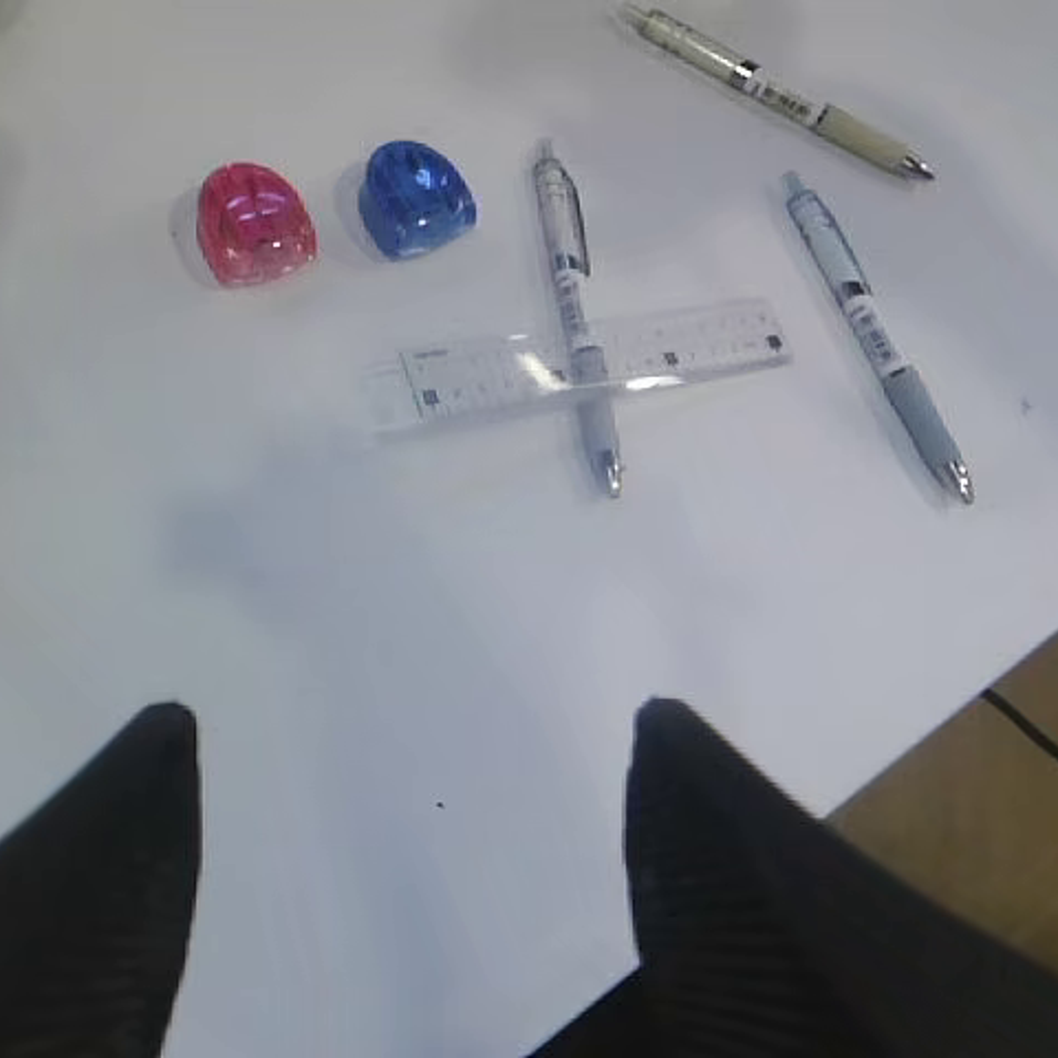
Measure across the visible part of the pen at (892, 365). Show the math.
True size ≈ 14.8 cm
Edge pixels: (789, 173), (965, 501)
Apparent size = sqrt((965 - 789)^2 + (501 - 173)^2) = 372 px
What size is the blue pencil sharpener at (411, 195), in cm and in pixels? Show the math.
True size ≈ 4.1 cm
Edge pixels: (385, 144), (437, 247)
Apparent size = sqrt((437 - 385)^2 + (247 - 144)^2) = 115 px
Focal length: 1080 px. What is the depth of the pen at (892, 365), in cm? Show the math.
Depth = focal length * true size / apparent size = 1080 * 14.8 / 372 = 43.0 cm
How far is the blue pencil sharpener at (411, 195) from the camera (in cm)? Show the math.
Depth = focal length * true size / apparent size = 1080 * 4.1 / 115 = 38.5 cm
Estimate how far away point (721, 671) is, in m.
0.361
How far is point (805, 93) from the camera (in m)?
0.472
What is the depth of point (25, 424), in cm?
34.4
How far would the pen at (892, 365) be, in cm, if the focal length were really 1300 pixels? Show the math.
Depth = focal length * true size / apparent size = 1300 * 14.8 / 372 = 51.7 cm
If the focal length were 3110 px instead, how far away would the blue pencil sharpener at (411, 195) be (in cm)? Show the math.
Depth = focal length * true size / apparent size = 3110 * 4.1 / 115 = 110.9 cm
